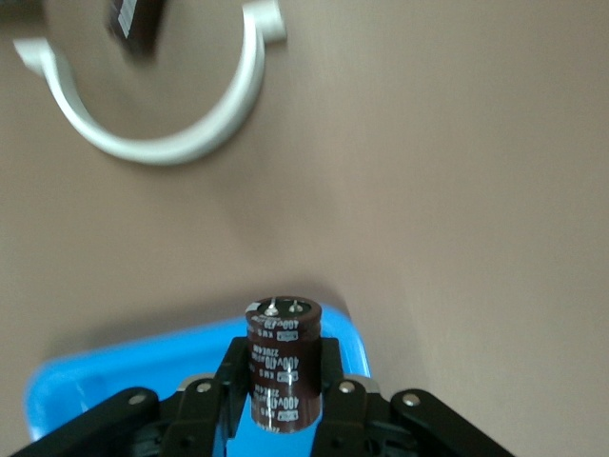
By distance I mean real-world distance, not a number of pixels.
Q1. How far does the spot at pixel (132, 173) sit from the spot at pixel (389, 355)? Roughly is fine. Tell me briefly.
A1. Around 248 mm, point to point.

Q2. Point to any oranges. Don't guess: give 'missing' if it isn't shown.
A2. missing

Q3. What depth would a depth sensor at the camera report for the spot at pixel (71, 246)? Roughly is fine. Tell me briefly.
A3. Approximately 303 mm.

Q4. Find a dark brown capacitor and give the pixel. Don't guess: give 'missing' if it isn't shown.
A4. (282, 367)

